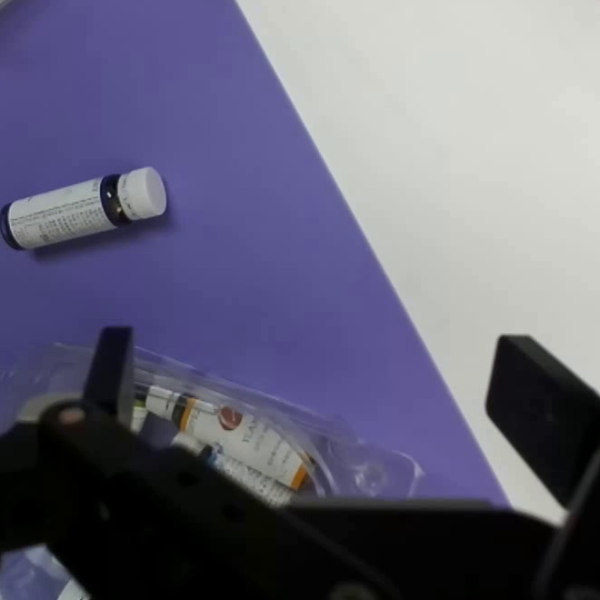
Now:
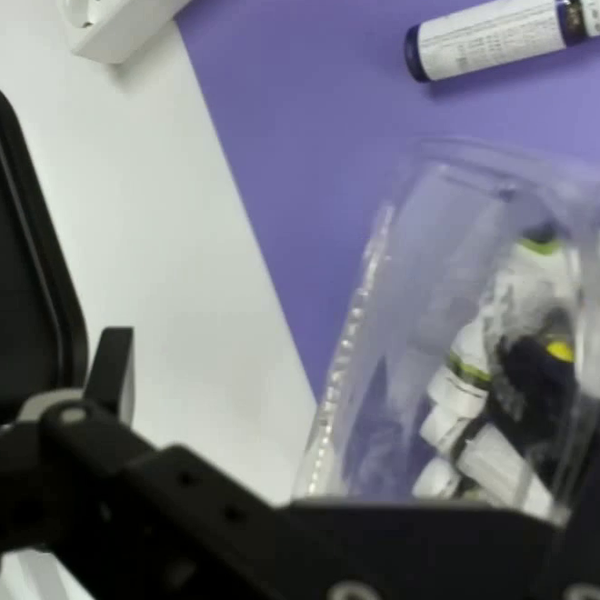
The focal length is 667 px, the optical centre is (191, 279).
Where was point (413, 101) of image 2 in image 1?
[23, 261]
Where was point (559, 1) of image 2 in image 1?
[103, 195]
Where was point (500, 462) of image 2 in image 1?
hidden
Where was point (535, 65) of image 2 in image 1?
[100, 238]
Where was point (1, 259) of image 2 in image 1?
out of view
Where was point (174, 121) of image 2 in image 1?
out of view
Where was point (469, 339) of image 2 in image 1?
hidden
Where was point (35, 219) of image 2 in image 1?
out of view
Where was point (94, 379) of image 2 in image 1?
on the gripper
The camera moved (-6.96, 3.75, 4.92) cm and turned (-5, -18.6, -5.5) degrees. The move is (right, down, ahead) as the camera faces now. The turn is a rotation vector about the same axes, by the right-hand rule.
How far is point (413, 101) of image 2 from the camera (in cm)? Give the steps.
Same point in image 1: (23, 261)
Lens distortion: small
Corrected for the turn = (23, 261) rotated by (5, 18.6, 5.5) degrees = (248, 198)
Parallax in x = 248 − 413 = -165 px
Pixels from centre = 248 − 191 = 57 px
Depth = (focal length × move right − pixels from centre × move ahead) ÷ parallax = (667 × (-6.96) − 57 × 4.92) ÷ (-165) = (-4642.32 − 280.44) ÷ (-165) = -4922.76 ÷ (-165) = 29.8 cm
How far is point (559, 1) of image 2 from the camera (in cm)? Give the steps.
Same point in image 1: (103, 195)
Lens distortion: small
Corrected for the turn = (103, 195) rotated by (5, 18.6, 5.5) degrees = (334, 136)
Parallax in x = 334 − 559 = -225 px
Pixels from centre = 334 − 191 = 143 px
Depth = (focal length × move right − pixels from centre × move ahead) ÷ parallax = (667 × (-6.96) − 143 × 4.92) ÷ (-225) = (-4642.32 − 703.56) ÷ (-225) = -5345.88 ÷ (-225) = 23.8 cm
